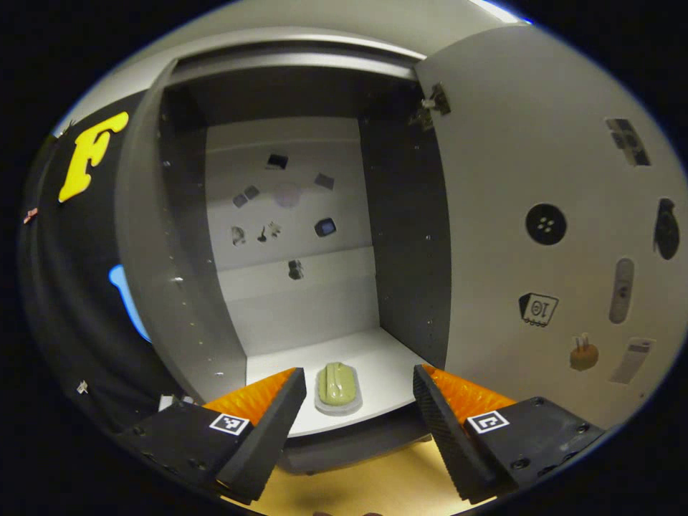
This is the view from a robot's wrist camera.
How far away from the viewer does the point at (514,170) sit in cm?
17.3 cm

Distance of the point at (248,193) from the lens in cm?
44.2 cm

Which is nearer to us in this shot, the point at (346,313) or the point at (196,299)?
the point at (196,299)

